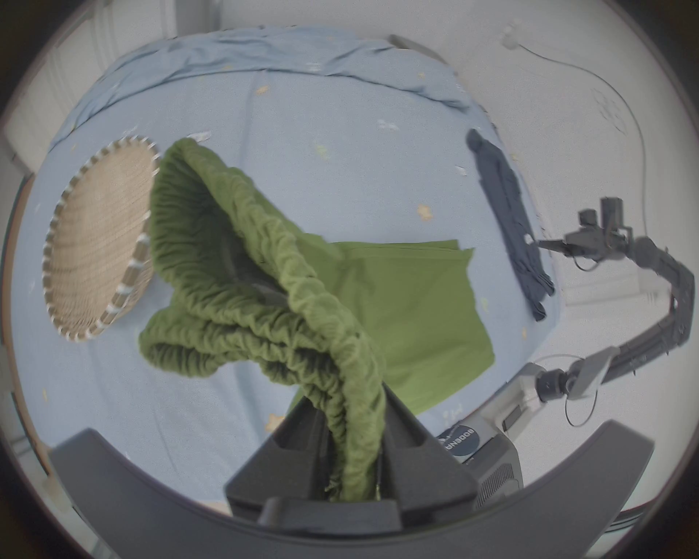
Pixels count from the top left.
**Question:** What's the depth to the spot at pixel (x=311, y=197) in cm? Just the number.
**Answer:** 27.8

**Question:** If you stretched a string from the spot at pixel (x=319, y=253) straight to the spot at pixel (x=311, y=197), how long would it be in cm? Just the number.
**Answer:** 10.6

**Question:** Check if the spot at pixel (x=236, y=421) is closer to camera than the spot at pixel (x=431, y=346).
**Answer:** Yes.

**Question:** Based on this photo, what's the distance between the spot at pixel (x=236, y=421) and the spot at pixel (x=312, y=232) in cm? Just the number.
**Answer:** 28.6

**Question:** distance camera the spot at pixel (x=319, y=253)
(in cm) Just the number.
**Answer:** 23.7

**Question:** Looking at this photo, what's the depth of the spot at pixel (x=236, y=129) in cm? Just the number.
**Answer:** 25.6

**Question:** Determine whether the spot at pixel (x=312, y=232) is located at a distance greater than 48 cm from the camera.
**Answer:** No.

